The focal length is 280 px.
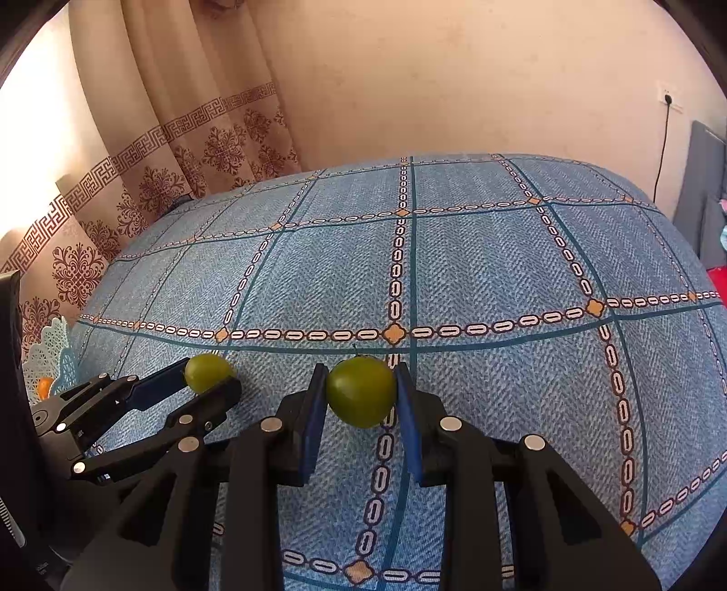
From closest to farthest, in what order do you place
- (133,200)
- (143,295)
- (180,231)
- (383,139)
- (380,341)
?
1. (380,341)
2. (143,295)
3. (180,231)
4. (133,200)
5. (383,139)

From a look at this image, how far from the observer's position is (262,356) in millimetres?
169

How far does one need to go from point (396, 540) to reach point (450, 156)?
1.282ft

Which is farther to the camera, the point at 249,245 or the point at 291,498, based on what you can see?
the point at 249,245

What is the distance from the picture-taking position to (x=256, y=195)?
0.356 meters

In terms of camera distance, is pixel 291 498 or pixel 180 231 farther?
pixel 180 231

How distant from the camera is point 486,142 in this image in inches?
29.76

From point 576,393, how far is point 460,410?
6.3 centimetres

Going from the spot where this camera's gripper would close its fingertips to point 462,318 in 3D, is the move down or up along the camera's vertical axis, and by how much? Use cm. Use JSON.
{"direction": "up", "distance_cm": 2.6}

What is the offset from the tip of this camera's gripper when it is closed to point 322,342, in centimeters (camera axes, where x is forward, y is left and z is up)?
(3.8, 2.4, 1.1)

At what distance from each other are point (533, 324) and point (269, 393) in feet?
0.511

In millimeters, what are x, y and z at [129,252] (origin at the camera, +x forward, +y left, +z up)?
(353, 392, 80)

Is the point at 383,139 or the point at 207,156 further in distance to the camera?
the point at 383,139

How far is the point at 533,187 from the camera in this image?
0.739 feet

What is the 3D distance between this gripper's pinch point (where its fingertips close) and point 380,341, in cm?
3.4

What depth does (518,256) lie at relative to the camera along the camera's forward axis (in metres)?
0.170

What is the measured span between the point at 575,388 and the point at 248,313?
21.4 centimetres

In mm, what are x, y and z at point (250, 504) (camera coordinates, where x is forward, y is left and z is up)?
(46, 24, -45)

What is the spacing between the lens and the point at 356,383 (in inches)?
4.09

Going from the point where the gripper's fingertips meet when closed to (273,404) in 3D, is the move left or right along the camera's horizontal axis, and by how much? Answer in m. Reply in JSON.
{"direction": "left", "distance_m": 0.050}

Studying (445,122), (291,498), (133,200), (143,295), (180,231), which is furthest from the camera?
(445,122)

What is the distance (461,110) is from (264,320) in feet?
2.929

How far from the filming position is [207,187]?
1.932ft

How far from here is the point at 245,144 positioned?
2.230ft

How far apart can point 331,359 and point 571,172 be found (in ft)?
1.097

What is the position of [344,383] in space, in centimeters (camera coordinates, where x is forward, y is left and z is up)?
(10.5, 0.6, -3.2)

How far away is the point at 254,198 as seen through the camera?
34.8 centimetres
